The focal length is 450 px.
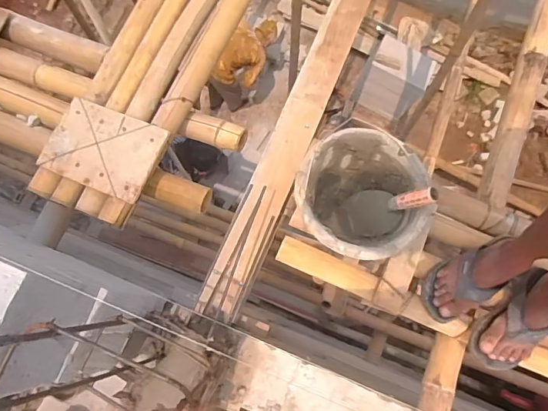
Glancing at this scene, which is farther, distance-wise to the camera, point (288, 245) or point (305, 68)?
point (305, 68)

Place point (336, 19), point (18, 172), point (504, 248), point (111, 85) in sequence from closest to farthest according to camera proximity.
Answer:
point (504, 248) < point (111, 85) < point (336, 19) < point (18, 172)

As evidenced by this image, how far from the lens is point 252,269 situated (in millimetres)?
1102

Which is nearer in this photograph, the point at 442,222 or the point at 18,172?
the point at 442,222

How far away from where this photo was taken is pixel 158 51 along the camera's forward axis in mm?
1020

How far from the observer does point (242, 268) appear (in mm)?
1089

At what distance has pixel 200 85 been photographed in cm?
100.9

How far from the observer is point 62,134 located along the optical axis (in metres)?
0.958

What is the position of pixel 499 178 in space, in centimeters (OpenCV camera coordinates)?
(54.3, -6.6, 108.6)

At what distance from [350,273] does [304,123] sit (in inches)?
16.52

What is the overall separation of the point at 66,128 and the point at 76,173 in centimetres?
10.8

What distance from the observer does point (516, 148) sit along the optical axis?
1102 millimetres

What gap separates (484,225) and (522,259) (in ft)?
0.483

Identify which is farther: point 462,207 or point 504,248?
point 462,207

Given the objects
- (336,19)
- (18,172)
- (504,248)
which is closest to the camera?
(504,248)

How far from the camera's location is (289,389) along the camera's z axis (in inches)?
40.24

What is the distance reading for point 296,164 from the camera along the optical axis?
1.143m

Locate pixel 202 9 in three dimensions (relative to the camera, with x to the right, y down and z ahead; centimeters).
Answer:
(-16.9, -46.4, 106.2)

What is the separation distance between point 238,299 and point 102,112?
0.520 m

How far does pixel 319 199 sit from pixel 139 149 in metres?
0.402

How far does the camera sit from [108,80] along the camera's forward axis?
1.008m

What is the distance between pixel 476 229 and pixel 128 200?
763mm

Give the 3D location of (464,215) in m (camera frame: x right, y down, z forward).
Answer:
(0.429, 0.022, 1.015)
